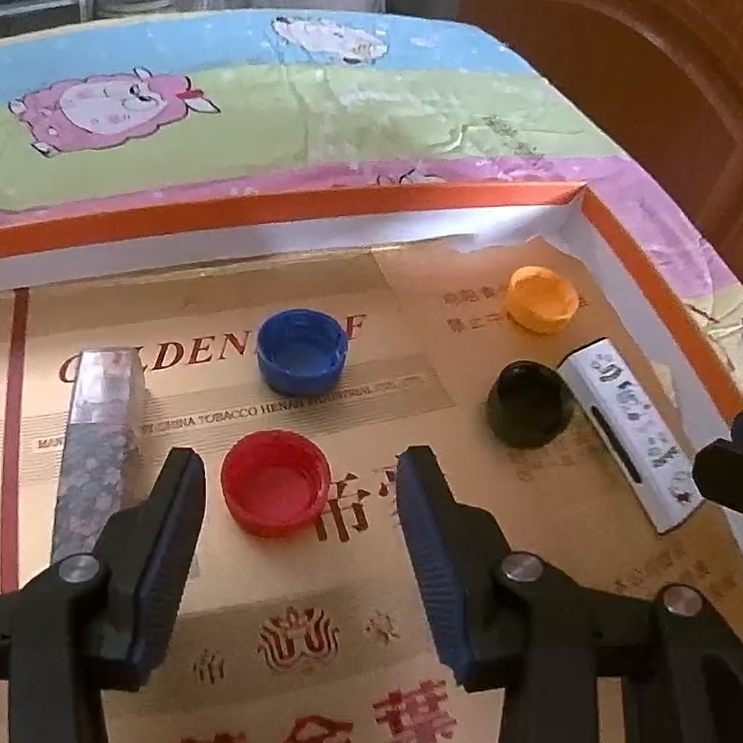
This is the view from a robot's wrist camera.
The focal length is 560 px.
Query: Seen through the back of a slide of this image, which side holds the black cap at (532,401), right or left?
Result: left
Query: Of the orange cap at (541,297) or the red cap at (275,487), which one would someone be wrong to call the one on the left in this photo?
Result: the orange cap
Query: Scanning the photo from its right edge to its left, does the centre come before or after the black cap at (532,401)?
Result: after
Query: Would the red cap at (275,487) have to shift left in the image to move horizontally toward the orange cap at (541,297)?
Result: no
